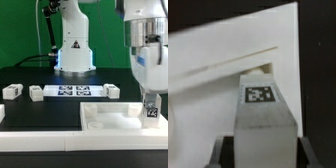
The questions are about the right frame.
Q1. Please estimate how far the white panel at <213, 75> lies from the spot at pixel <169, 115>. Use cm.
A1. Around 7.0 cm.

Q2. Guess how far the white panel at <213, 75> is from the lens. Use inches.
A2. Around 4.4 in.

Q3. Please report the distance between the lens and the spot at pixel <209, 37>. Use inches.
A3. Around 4.2 in.

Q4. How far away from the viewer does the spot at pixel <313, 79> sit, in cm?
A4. Around 15.0 cm.

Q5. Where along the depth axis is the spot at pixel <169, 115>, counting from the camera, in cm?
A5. Around 13.7 cm.

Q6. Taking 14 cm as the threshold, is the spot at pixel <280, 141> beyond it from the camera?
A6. No.

